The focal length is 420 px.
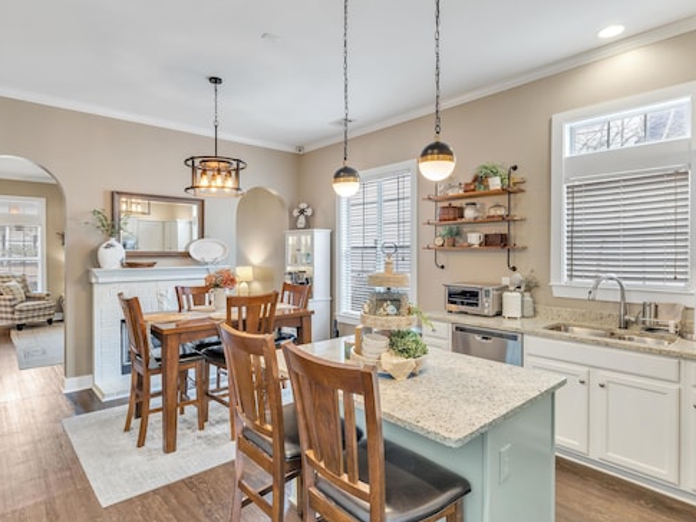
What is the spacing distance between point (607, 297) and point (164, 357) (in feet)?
11.1

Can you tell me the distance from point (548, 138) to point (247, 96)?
2.83 meters

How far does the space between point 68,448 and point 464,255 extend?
3755 mm

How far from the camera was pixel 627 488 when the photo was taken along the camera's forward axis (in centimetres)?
271

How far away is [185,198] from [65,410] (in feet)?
8.57

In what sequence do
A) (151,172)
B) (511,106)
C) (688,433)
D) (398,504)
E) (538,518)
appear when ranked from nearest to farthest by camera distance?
(398,504), (538,518), (688,433), (511,106), (151,172)

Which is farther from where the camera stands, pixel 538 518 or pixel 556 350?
pixel 556 350

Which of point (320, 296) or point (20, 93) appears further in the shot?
point (320, 296)

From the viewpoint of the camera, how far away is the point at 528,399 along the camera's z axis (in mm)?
1664

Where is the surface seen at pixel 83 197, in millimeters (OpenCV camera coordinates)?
(-2832, -683, 4411)

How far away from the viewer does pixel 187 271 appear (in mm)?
5033

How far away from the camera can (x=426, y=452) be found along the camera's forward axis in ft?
5.71

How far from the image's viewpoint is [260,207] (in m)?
7.32

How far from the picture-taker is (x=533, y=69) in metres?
3.66

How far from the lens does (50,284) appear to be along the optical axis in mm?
8368

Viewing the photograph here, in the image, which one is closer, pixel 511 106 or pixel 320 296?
pixel 511 106

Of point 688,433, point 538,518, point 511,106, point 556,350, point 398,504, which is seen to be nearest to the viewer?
point 398,504

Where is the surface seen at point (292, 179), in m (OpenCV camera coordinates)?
(-0.85, -1.21, 6.28)

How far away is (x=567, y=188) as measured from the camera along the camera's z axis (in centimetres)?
354

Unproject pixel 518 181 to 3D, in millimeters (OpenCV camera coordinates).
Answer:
(1498, -703, 3807)

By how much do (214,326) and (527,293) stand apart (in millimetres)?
2644

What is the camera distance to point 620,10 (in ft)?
9.26

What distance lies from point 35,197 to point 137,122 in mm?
5241
